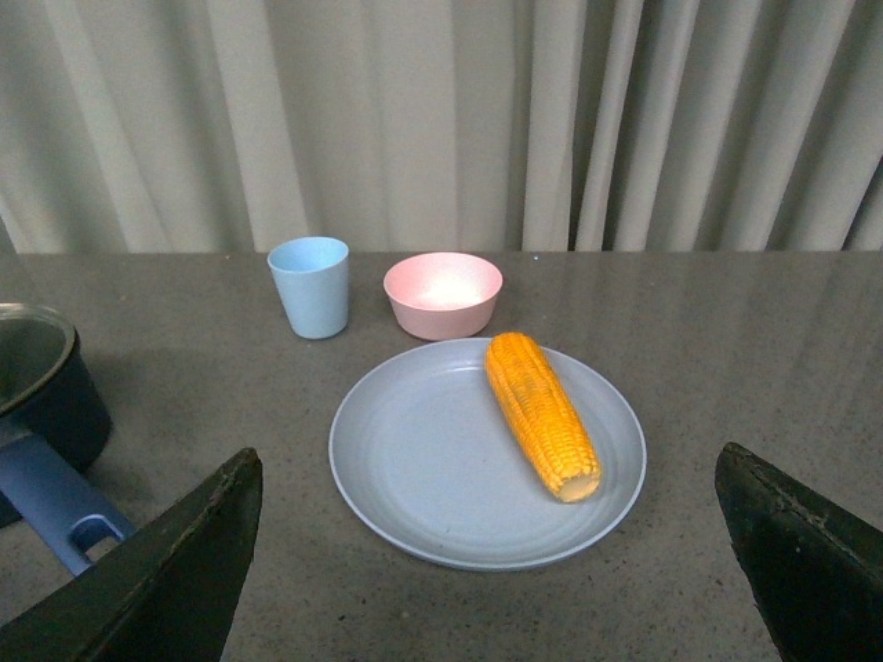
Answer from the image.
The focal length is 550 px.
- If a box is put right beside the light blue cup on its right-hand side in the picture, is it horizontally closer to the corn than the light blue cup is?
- yes
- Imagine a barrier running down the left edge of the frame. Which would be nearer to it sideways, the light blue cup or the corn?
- the light blue cup
